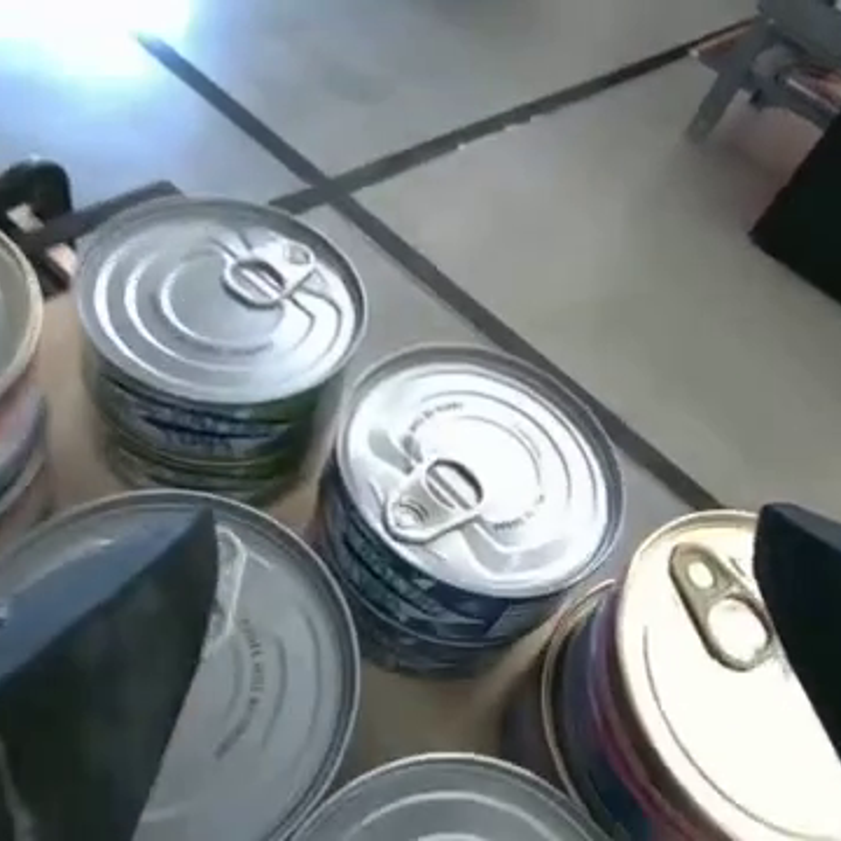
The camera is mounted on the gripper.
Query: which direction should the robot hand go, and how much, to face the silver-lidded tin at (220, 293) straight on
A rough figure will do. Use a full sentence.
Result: The end effector points straight at the silver-lidded tin at (220, 293) after shifting 79 mm left and 9 mm up.
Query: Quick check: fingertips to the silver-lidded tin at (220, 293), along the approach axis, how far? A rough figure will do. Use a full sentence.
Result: The approach-axis offset between the TCP and the silver-lidded tin at (220, 293) is 142 mm.
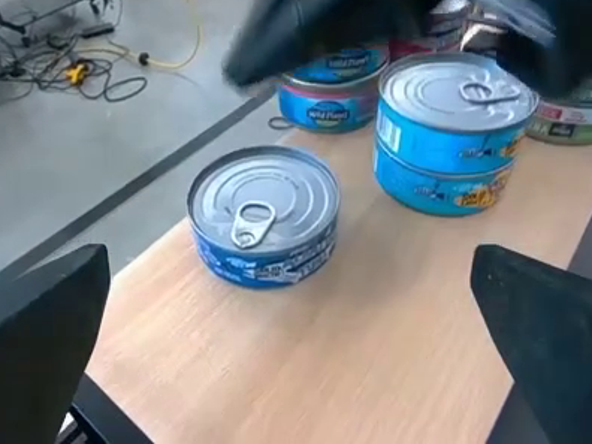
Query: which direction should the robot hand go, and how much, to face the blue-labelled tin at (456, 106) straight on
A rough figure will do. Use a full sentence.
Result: The end effector points straight at the blue-labelled tin at (456, 106) after shifting 102 mm right and 3 mm up.
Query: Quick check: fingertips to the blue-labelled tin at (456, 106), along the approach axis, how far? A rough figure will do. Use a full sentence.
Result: The approach-axis offset between the TCP and the blue-labelled tin at (456, 106) is 165 mm.
